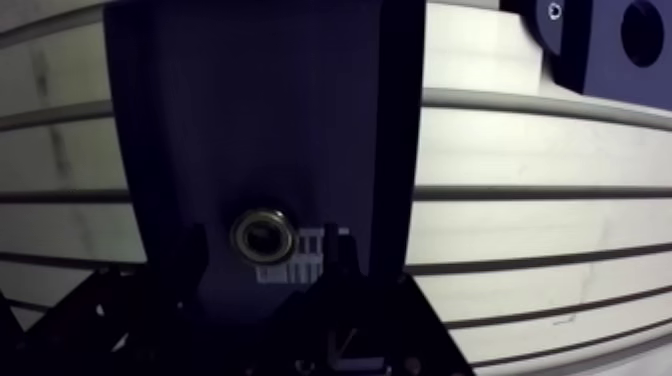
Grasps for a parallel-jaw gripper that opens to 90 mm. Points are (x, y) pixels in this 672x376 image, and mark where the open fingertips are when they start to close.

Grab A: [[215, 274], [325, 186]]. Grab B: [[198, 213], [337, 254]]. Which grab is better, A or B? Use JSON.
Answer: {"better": "B", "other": "slips"}

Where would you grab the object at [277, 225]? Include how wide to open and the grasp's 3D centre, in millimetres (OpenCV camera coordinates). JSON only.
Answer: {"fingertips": [[213, 221], [322, 247]], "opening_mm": 57, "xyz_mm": [-32, 18, 192]}

